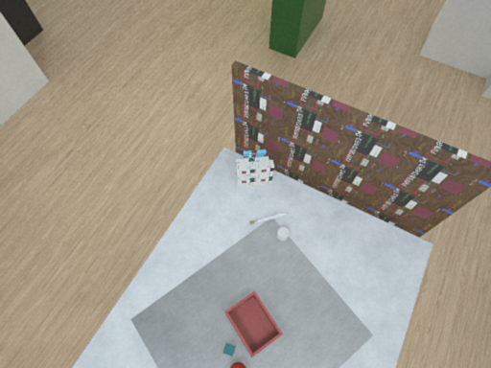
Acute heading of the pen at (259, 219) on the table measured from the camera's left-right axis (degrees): 16
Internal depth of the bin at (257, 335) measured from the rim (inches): 1.5
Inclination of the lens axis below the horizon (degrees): 62
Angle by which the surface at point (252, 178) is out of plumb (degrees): 0
